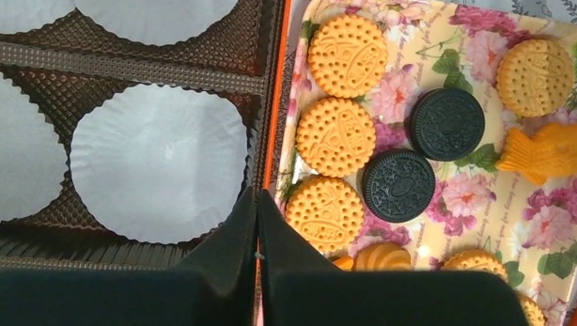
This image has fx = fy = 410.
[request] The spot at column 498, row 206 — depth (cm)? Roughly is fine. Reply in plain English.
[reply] 28 cm or so.
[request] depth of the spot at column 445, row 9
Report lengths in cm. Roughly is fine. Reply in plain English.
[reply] I'd estimate 24 cm.
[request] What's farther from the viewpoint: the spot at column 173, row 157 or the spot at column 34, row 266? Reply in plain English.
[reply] Farther: the spot at column 173, row 157
